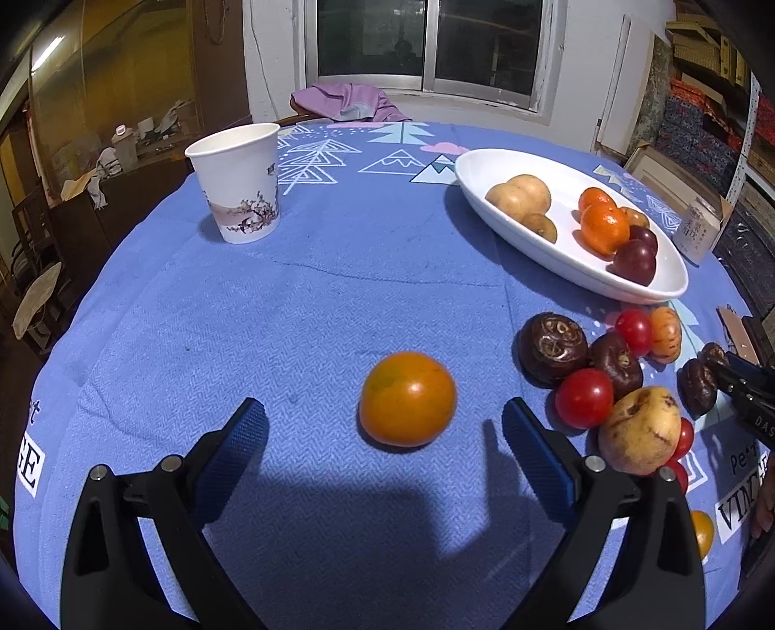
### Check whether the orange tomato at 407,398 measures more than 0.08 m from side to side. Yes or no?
no

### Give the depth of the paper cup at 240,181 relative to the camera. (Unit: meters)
0.172

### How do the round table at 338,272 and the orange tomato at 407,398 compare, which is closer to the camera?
orange tomato

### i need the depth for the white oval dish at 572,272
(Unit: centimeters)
15.9

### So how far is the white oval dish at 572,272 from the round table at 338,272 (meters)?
0.151

